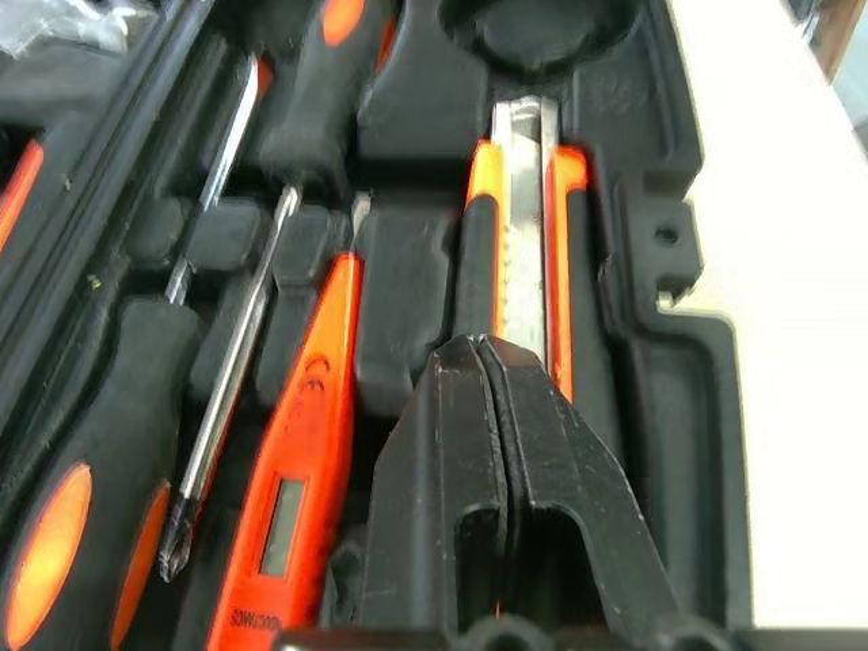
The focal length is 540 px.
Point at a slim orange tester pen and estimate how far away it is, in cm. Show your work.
Position in the image: (304, 463)
Opposite edges: (261, 446), (349, 469)
Apparent span = √((349 − 261)² + (469 − 446)²) = 91 px
Real span ≈ 1.7 cm
Distance = focal length × real span ÷ apparent span = 540 × 1.7 ÷ 91 = 10.1 cm
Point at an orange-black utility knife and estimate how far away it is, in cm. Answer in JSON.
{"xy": [522, 244], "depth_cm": 11.9}
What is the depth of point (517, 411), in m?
0.07
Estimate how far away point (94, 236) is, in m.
0.12
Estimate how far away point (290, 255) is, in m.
0.12
